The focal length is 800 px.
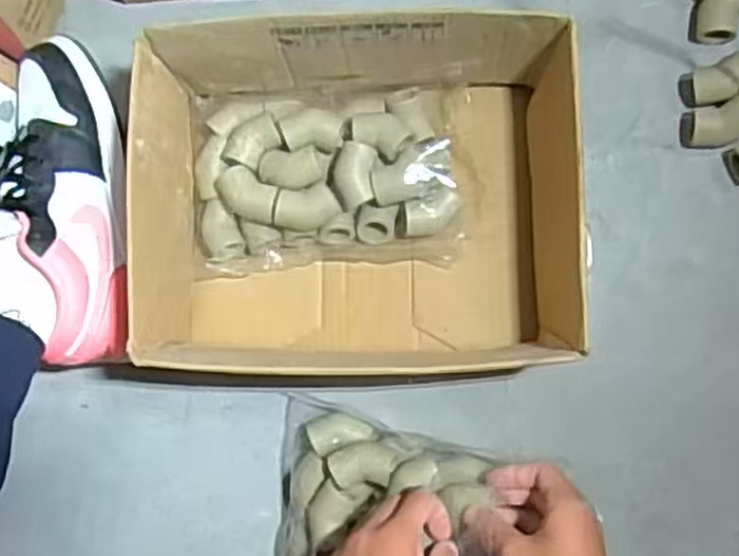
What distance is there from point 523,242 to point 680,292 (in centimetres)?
12.4

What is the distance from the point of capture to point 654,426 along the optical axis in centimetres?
59.8

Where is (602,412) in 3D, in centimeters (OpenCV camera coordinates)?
(17.6, 10.1, 60.3)

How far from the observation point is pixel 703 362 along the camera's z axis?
600 millimetres

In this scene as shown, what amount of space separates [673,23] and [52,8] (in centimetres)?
50.2

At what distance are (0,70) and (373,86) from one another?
287 millimetres

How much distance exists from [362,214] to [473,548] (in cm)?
25.0

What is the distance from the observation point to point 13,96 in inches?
24.38

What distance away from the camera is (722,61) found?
597 mm

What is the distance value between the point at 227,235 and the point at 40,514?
277 mm

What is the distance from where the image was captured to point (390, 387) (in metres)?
0.619

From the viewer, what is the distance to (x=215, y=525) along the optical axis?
2.067 feet

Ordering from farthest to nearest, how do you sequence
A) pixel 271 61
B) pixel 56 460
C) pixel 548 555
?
pixel 56 460 > pixel 271 61 > pixel 548 555

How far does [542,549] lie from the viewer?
1.586 ft

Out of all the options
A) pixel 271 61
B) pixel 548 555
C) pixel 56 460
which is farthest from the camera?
pixel 56 460

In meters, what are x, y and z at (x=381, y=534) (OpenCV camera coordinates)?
(0.008, 0.161, 0.504)

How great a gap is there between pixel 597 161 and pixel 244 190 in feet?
0.893

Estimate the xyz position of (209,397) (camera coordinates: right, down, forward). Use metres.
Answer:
(-0.130, 0.097, 0.645)

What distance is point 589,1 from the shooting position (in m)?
0.622

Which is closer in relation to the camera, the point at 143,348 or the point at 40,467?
the point at 143,348

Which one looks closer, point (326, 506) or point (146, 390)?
point (326, 506)

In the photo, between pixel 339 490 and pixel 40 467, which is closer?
pixel 339 490

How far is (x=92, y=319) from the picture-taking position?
22.36 inches
